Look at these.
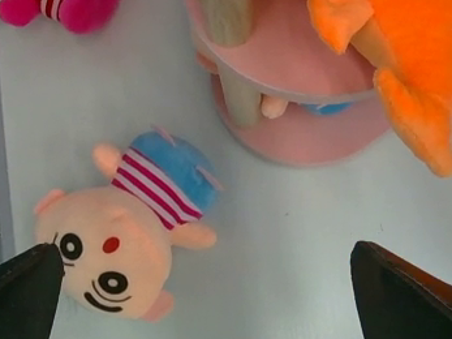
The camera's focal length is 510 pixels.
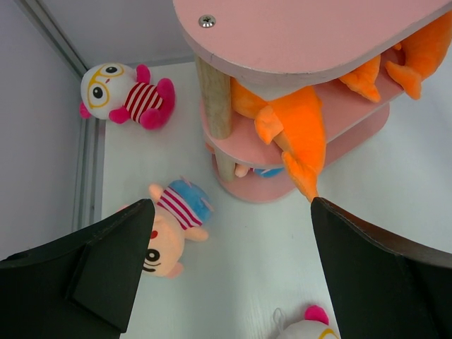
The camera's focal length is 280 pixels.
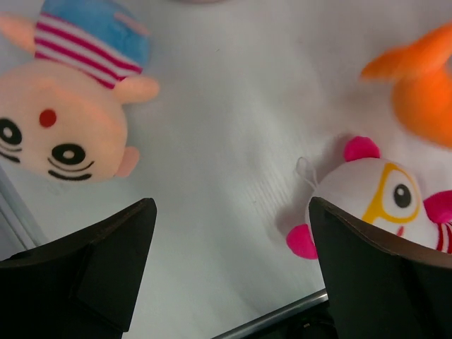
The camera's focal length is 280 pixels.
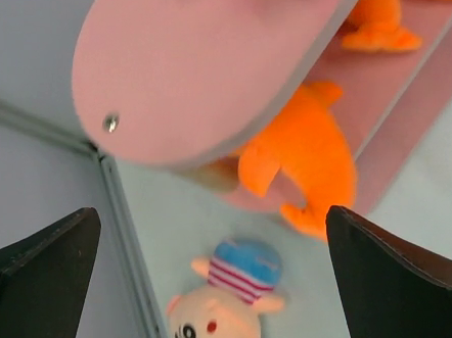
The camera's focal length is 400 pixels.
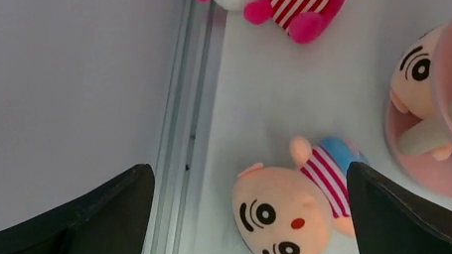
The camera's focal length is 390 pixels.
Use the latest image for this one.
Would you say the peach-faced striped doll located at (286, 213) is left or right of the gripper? right
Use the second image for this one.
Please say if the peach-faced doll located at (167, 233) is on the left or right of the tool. left
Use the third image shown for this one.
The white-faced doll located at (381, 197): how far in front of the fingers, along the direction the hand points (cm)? 5.6
